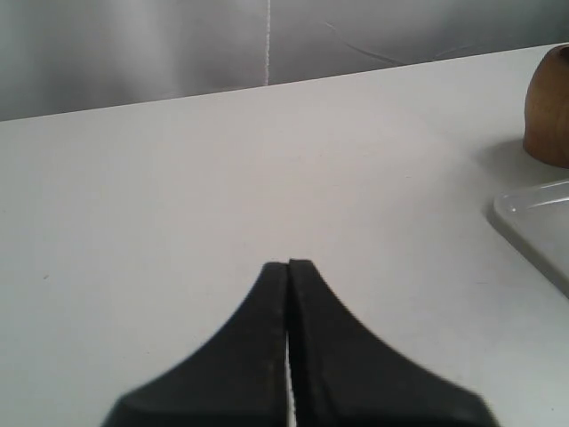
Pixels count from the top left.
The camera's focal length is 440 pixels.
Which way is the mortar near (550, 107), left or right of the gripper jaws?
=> right
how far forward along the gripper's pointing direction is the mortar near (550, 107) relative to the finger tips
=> ~12.4 inches
